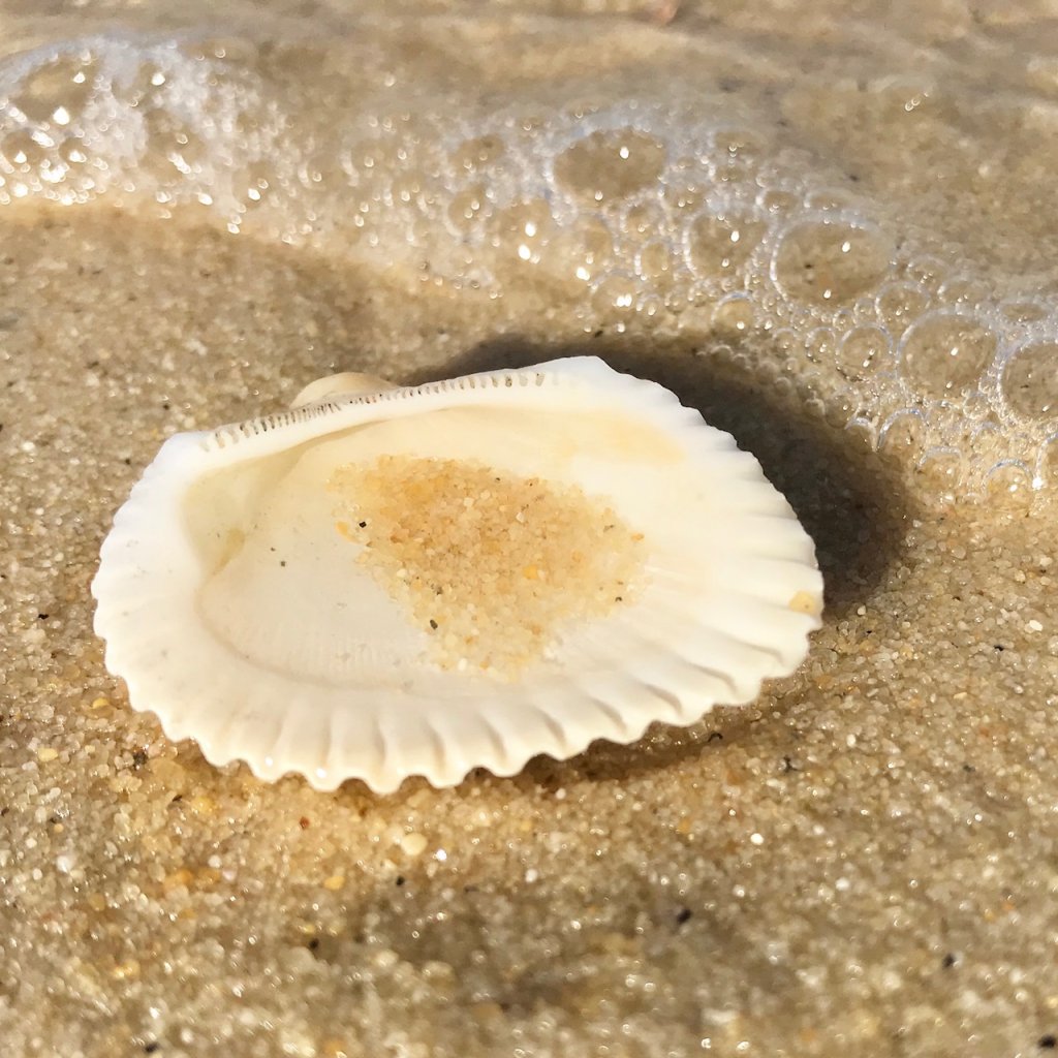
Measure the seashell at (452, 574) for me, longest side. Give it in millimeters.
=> Approx. 46 mm.
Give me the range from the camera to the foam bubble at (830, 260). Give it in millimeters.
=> Approx. 121 mm.
